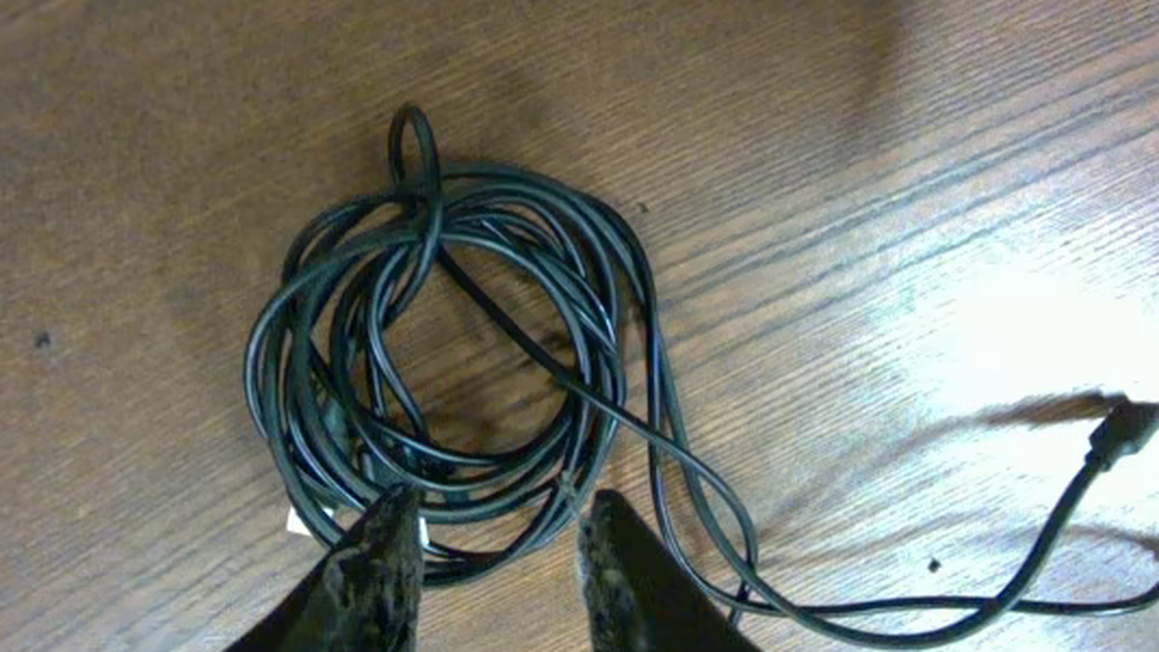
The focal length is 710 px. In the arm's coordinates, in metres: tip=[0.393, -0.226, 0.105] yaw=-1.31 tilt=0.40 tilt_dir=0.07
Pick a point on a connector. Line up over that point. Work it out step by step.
Connector: pixel (1131, 423)
Going straight down, the gripper lands at: (485, 363)
Error right in the picture ≈ 0.211 m
Error up in the picture ≈ -0.022 m
Picture right, in the arm's axes = (cos(yaw), sin(yaw)) = (cos(-1.31), sin(-1.31)) = (0.258, -0.966)
Picture up, in the arm's axes = (-sin(yaw), cos(yaw)) = (0.966, 0.258)
Move = error right × picture right + error up × picture up = 0.211 × (0.258, -0.966) + (-0.022) × (0.966, 0.258) = (0.033, -0.210) m
Goal = tip + move = (0.393, -0.226) + (0.033, -0.210) = (0.426, -0.436) m
Distance to move = √(0.033² + (-0.210)²) = 0.213 m
Lined up before the move (within 0.02 m)? 0.213 ≥ 0.02, so no
